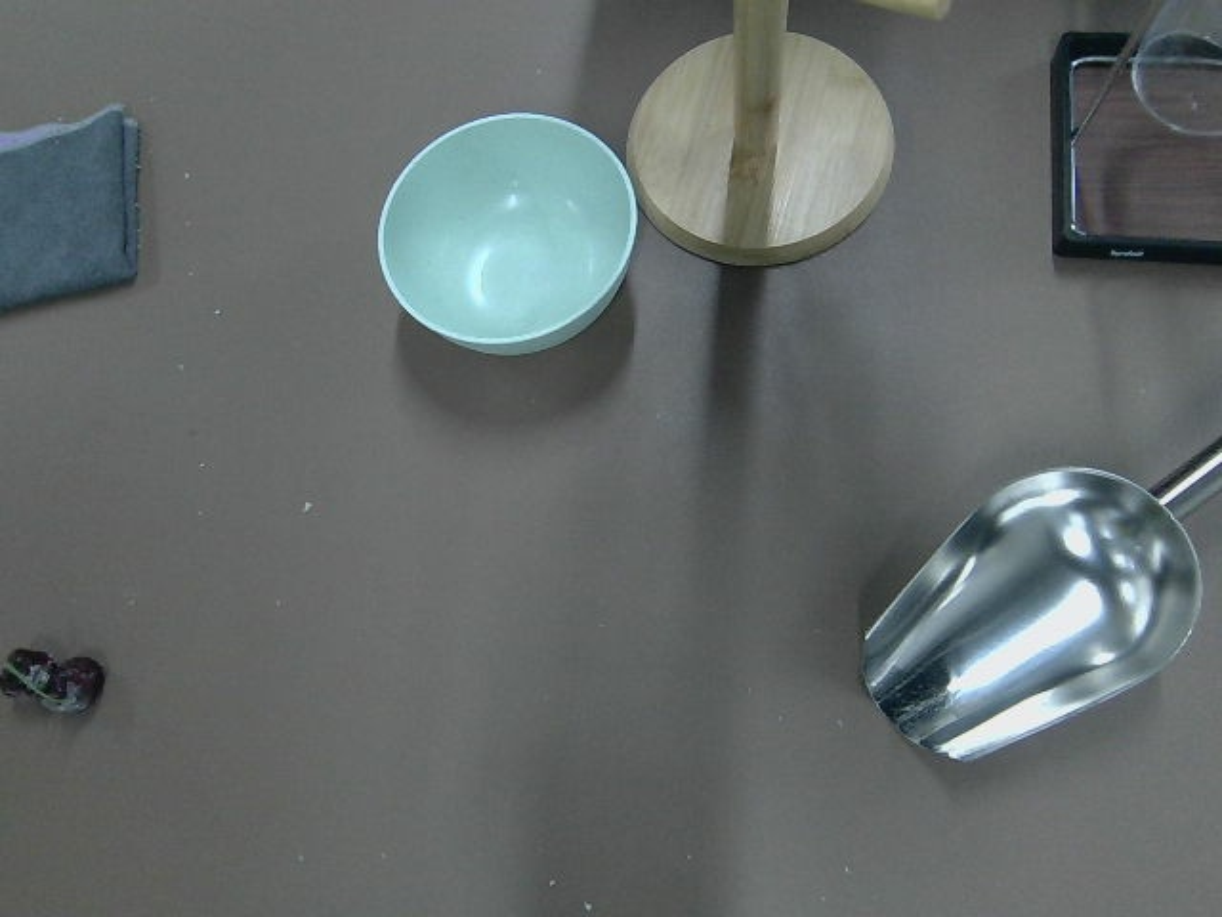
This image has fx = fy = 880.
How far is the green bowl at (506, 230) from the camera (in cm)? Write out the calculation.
True size ≈ 13.1 cm
Edges: (391, 192), (624, 270)
Size in the image = √((624 - 391)² + (270 - 192)²) = 246 px
Distance = focal length × true size / size in the image = 880 × 13.1 / 246 = 46.9 cm
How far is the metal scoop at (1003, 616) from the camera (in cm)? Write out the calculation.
True size ≈ 15.2 cm
Edges: (866, 681), (1184, 532)
Size in the image = √((1184 - 866)² + (681 - 532)²) = 351 px
Distance = focal length × true size / size in the image = 880 × 15.2 / 351 = 38.1 cm
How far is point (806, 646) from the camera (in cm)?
42.8
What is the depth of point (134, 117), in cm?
57.5
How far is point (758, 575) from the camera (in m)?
0.441
